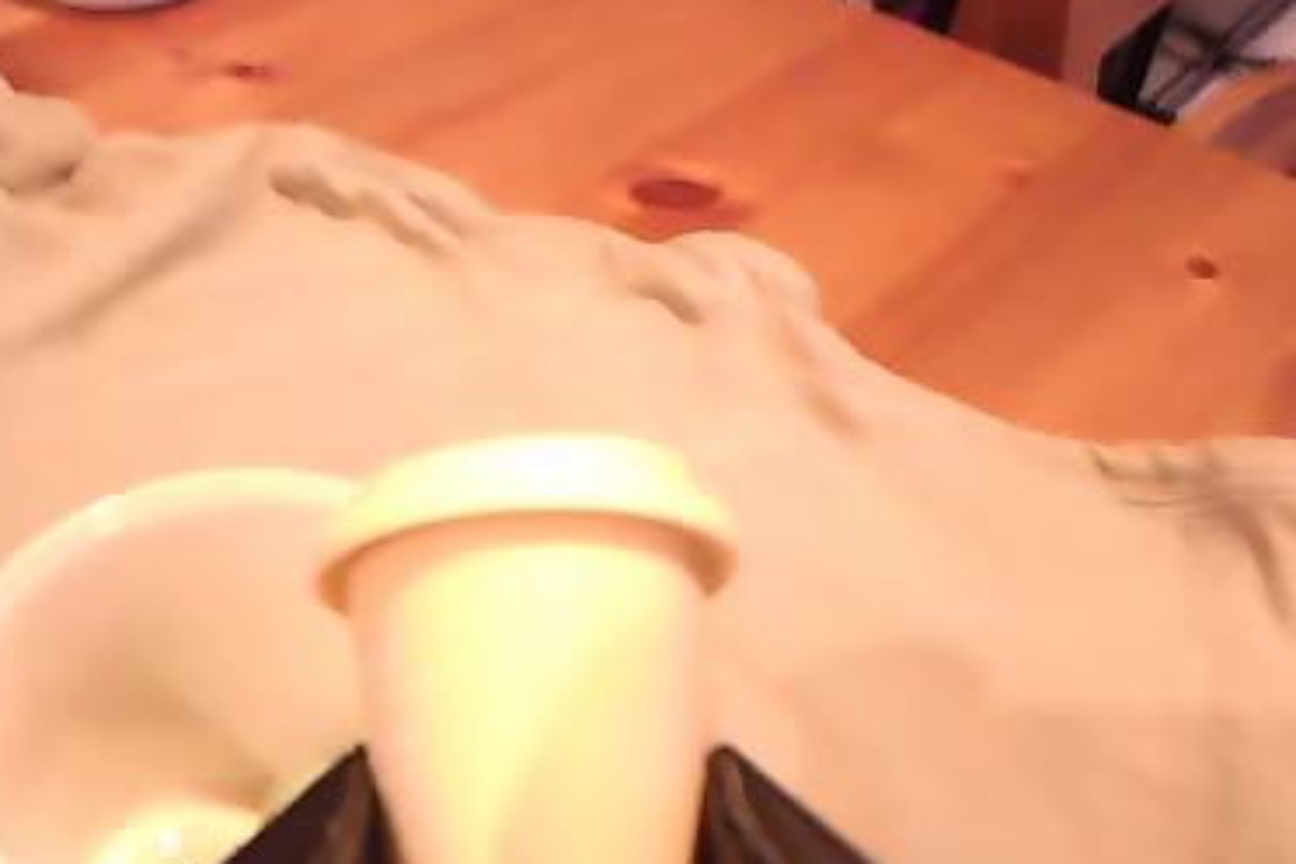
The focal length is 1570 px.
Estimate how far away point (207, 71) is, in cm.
49.3
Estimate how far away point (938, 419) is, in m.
0.38
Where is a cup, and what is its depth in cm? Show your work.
Position in the image: (517, 580)
Edges: (367, 724), (705, 724)
Size in the image = 705 - 367 = 338 px
True size ~ 2.7 cm
Depth = focal length * true size / size in the image = 1570 * 2.7 / 338 = 12.5 cm
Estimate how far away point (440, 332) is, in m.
0.39
